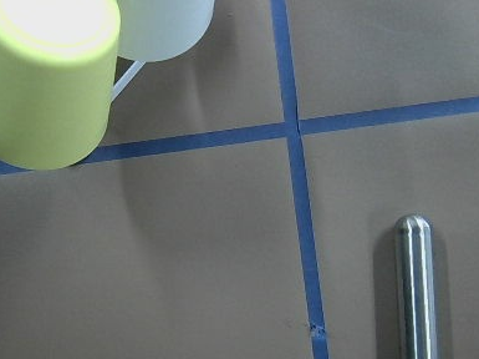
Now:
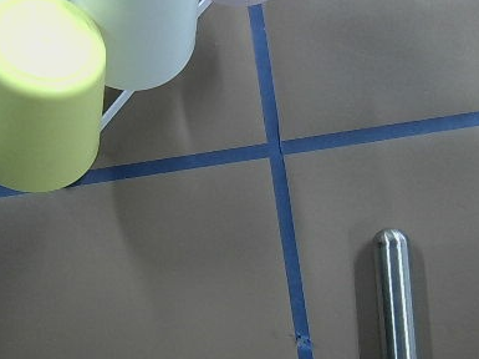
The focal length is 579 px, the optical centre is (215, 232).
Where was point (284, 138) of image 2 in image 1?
[302, 117]
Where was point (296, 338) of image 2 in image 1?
[311, 328]
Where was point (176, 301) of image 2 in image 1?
[185, 287]
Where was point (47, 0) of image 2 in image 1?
out of view
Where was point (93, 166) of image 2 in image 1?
[101, 143]
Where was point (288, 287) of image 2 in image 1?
[303, 274]
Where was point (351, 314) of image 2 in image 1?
[369, 304]
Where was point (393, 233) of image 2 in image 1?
[416, 220]
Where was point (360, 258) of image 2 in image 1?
[380, 246]
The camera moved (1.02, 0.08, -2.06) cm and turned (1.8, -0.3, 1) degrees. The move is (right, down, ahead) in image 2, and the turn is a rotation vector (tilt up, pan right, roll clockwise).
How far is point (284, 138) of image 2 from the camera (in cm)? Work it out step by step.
Match in image 1: (302, 117)
Lens distortion: small
Corrected for the turn = (302, 117) rotated by (-1.8, 0.3, -1) degrees = (303, 134)
Parallax in x = 303 - 284 = 19 px
Pixels from centre = 303 - 215 = 88 px
Depth = (focal length * move right - pixels from centre * move ahead) / parallax = (579 * 1.02 - 88 * (-2.06)) / 19 = (590.58 - (-181.28)) / 19 = 771.86 / 19 = 40.6 cm
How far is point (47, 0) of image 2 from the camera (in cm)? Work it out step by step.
Match in image 1: out of view, so can't triangulate
Depth by eye: about 25.7 cm
